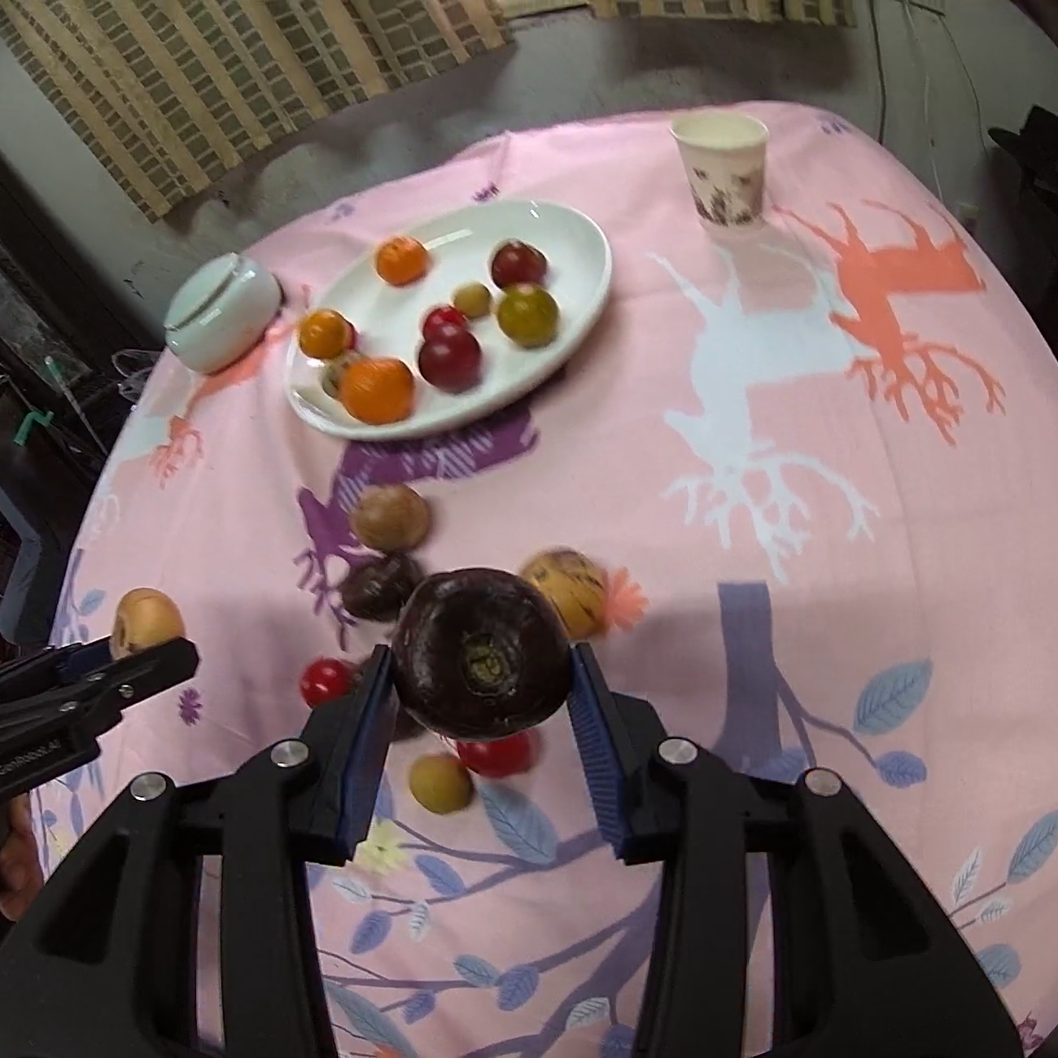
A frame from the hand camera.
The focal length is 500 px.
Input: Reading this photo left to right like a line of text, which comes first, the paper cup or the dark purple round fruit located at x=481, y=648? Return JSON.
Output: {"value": "the dark purple round fruit"}
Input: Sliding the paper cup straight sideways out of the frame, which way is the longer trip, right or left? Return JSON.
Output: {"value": "left"}
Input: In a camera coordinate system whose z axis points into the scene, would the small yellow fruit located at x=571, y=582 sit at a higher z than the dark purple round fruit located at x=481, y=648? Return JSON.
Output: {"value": "yes"}
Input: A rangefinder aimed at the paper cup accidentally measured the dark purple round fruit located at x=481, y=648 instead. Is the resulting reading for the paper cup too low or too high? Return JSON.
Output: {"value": "too low"}
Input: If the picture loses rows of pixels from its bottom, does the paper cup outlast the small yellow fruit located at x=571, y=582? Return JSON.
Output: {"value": "yes"}
